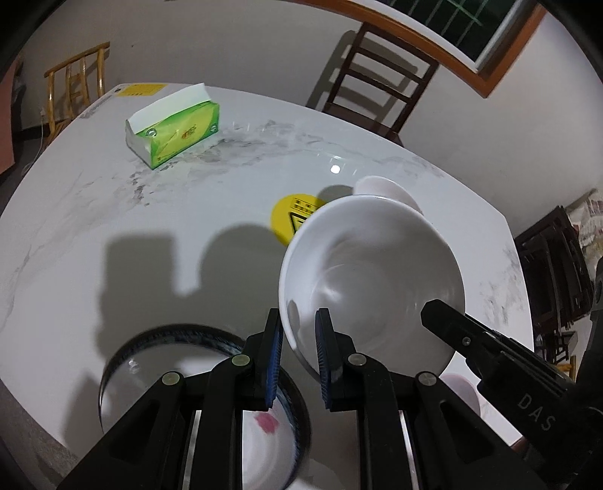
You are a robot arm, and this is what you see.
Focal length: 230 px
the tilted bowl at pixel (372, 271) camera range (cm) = 16.6
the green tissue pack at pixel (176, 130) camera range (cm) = 25.6
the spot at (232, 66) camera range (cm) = 74.3
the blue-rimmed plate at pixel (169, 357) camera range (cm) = 17.4
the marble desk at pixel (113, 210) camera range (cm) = 22.9
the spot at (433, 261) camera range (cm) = 13.9
